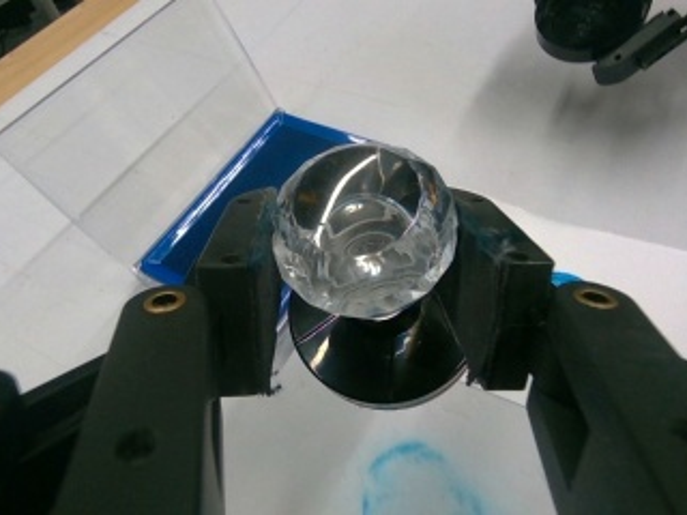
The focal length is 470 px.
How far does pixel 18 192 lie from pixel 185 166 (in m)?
0.12

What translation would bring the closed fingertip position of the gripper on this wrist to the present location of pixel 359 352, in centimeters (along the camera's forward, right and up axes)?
(1.0, 0.2, -2.9)

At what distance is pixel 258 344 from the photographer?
0.08m

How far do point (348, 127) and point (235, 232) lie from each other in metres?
0.23

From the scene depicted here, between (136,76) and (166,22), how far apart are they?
32 millimetres

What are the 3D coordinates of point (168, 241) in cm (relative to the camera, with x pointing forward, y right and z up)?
(24.5, -9.3, 0.9)

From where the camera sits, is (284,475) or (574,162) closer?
(284,475)

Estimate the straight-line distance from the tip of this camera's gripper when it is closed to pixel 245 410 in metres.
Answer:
0.13

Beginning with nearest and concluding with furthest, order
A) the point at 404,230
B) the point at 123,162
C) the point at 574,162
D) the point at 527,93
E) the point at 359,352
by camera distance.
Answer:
1. the point at 404,230
2. the point at 359,352
3. the point at 123,162
4. the point at 574,162
5. the point at 527,93

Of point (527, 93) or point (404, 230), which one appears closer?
point (404, 230)

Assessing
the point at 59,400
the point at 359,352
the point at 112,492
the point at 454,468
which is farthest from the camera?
the point at 454,468

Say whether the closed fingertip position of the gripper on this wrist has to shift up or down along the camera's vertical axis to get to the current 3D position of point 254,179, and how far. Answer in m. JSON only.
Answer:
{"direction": "up", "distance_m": 0.041}

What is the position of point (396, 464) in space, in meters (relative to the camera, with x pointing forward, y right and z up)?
(0.191, 0.021, -0.085)

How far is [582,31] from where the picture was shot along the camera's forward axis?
242mm

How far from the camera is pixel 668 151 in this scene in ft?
0.90

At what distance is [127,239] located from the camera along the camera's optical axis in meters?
0.25

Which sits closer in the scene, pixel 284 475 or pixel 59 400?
pixel 59 400

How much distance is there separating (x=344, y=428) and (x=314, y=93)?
9.10 inches

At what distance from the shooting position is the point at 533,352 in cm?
8.4

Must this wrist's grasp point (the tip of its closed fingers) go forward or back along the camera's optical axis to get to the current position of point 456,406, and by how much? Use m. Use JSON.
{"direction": "forward", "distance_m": 0.094}

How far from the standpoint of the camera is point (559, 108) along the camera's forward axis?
30.1cm

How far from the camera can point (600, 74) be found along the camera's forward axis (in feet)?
0.80

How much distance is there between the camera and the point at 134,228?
25.1 cm

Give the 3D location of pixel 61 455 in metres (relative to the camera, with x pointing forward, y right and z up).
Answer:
(0.064, -0.039, -0.028)

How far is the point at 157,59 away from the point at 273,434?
194 millimetres

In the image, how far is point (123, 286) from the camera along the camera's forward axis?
250 mm

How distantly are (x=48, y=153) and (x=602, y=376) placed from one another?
22.9cm
